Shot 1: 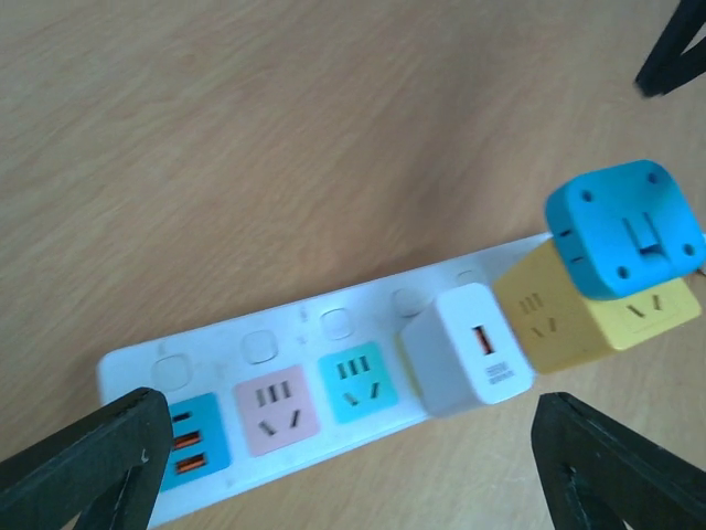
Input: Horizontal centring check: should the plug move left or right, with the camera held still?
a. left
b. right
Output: a
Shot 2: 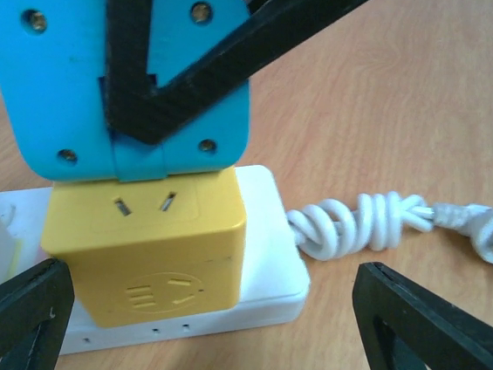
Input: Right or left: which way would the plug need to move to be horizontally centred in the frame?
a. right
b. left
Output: a
